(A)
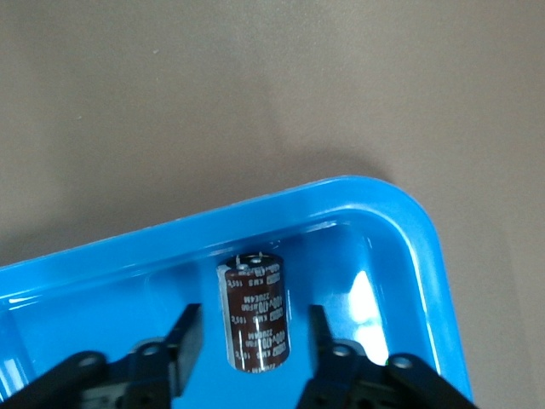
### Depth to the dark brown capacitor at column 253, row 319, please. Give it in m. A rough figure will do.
roughly 0.14 m

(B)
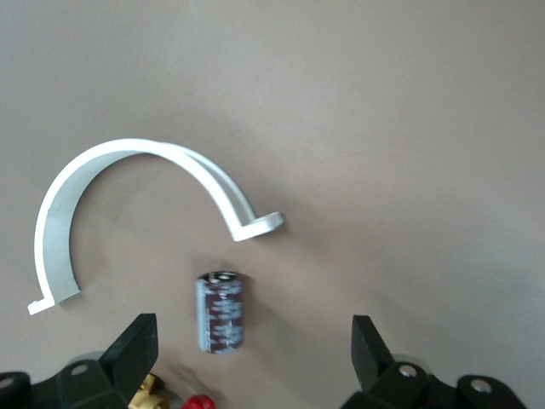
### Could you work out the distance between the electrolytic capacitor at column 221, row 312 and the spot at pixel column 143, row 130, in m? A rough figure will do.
roughly 0.14 m

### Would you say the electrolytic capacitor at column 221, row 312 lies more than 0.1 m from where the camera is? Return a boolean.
true

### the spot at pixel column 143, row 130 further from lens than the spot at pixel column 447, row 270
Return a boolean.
true

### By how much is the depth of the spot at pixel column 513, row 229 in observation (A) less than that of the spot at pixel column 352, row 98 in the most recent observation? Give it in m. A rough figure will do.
0.05 m

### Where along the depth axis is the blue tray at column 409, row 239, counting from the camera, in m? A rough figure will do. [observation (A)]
roughly 0.13 m

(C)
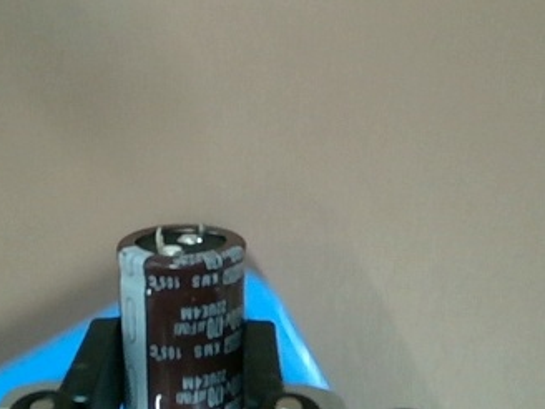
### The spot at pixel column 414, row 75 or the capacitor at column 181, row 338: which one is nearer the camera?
the capacitor at column 181, row 338

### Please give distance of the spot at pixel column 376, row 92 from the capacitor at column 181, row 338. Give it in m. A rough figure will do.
roughly 0.21 m

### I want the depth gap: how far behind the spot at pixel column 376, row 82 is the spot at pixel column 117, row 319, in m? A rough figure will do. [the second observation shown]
roughly 0.06 m

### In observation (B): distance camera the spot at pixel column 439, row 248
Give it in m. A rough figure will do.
roughly 0.20 m

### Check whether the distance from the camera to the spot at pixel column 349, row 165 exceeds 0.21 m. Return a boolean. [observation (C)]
true

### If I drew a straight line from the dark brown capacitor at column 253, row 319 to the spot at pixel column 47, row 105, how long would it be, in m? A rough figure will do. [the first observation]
roughly 0.14 m

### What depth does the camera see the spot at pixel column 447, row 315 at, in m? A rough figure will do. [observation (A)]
roughly 0.13 m

